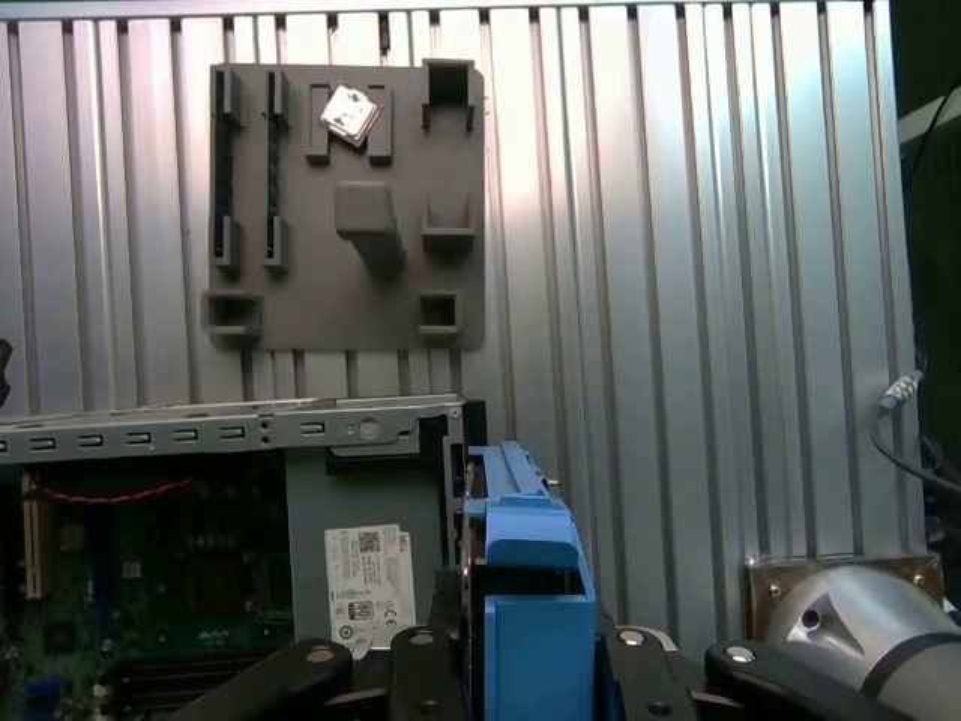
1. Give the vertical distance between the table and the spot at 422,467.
About 16.8 cm.
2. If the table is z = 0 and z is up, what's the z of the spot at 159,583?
About 2.1 cm.
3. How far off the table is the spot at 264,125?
About 1.8 cm.
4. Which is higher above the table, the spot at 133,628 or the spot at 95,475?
The spot at 95,475.
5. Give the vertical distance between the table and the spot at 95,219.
About 0.0 cm.
